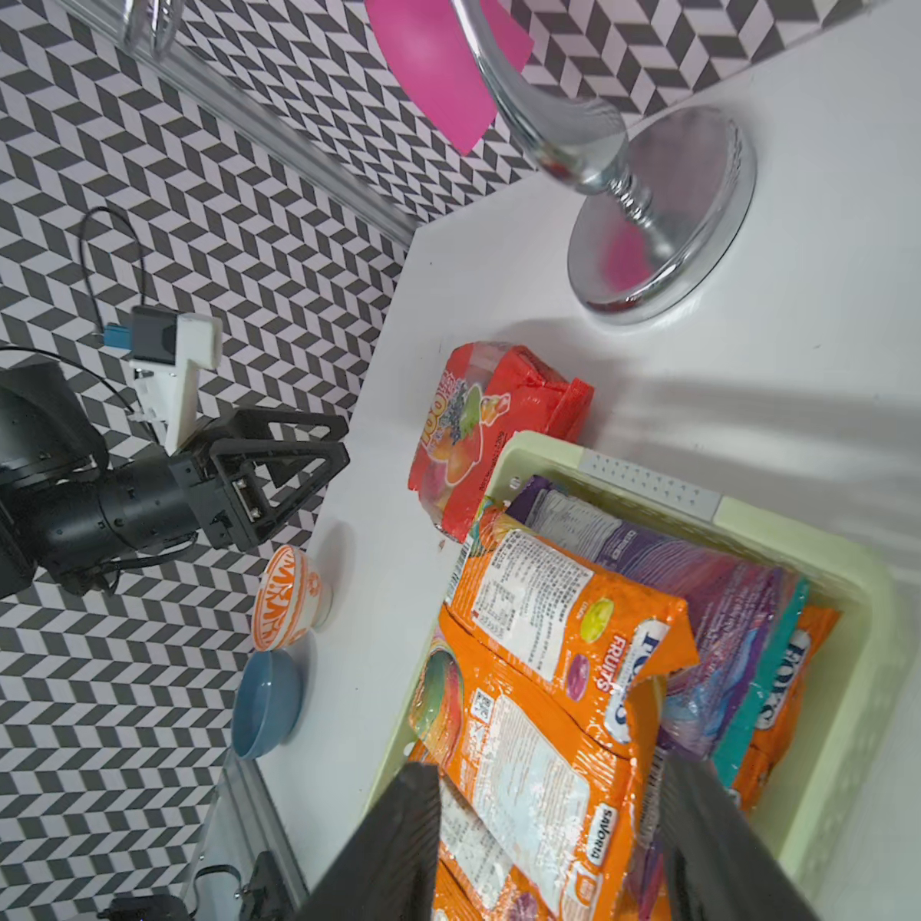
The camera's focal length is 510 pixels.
Are my finger tips less than 9.6 centimetres off from the purple packet located at x=660, y=559? Write 1 for yes and 0 for no. 0
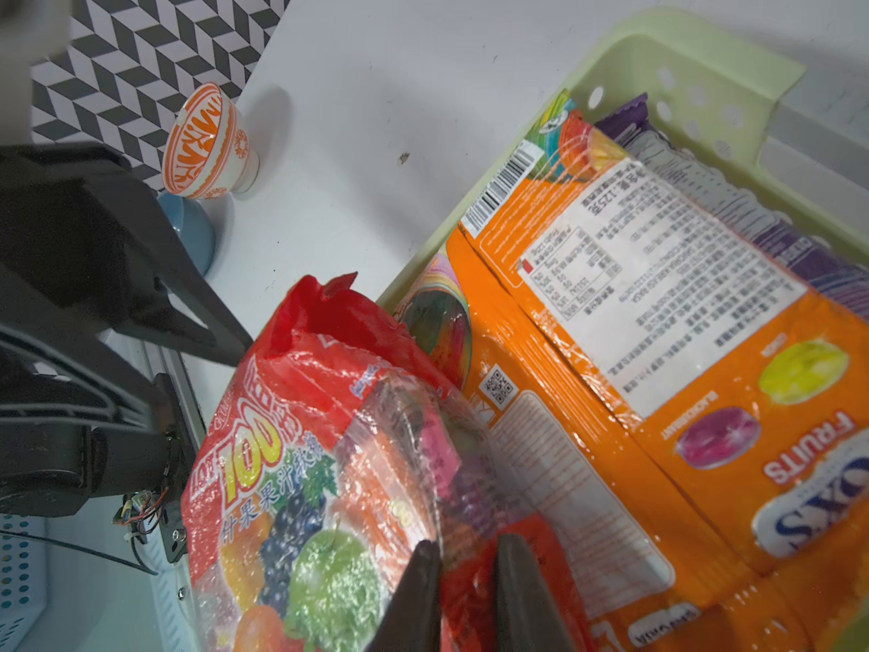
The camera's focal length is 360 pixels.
Are my finger tips less than 6.5 centimetres off from the purple packet located at x=858, y=270? Write 1 for yes and 0 for no. 0
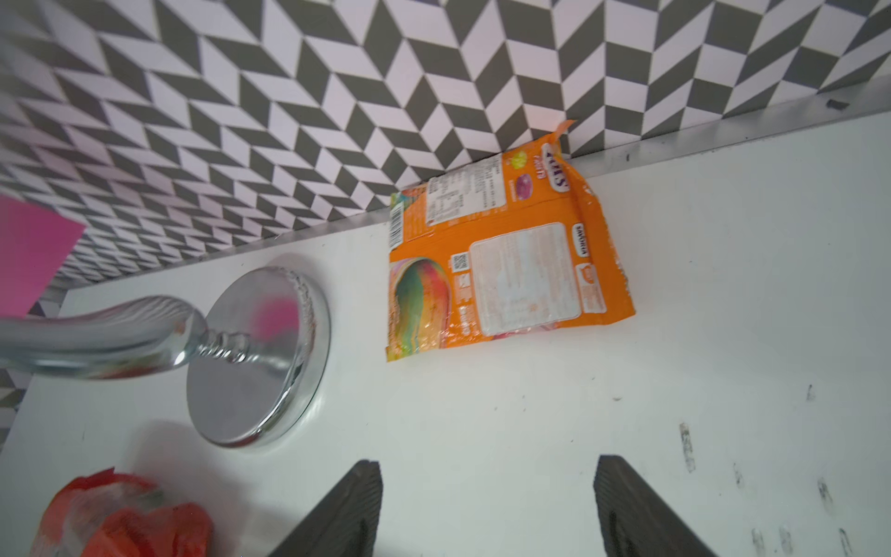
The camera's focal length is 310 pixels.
Are my finger tips less than 10 centimetres off from the chrome stand located at x=260, y=356? Write 1 for yes and 0 for no. 0
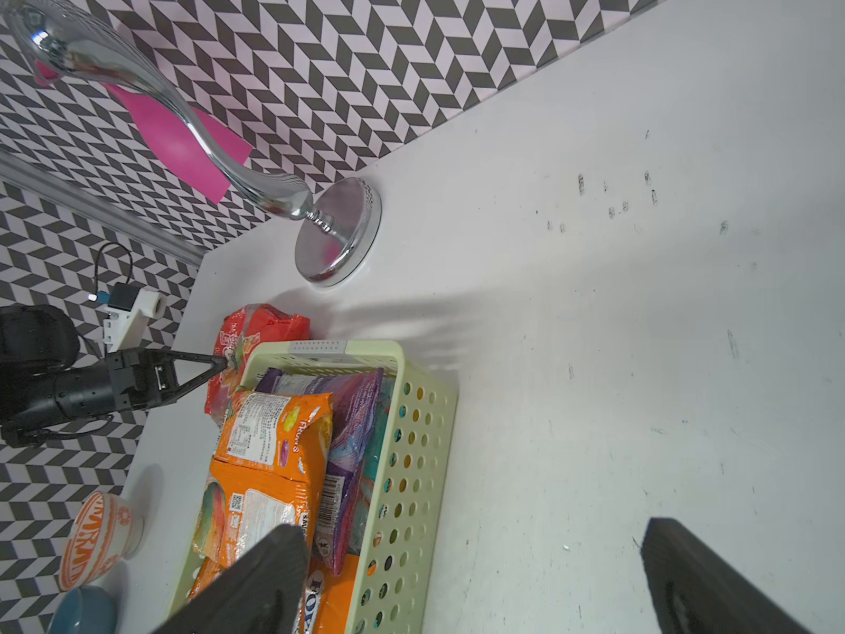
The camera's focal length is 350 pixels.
Are my finger tips less than 50 centimetres off from the purple packet located at x=351, y=417? Write 1 for yes and 0 for no. 1
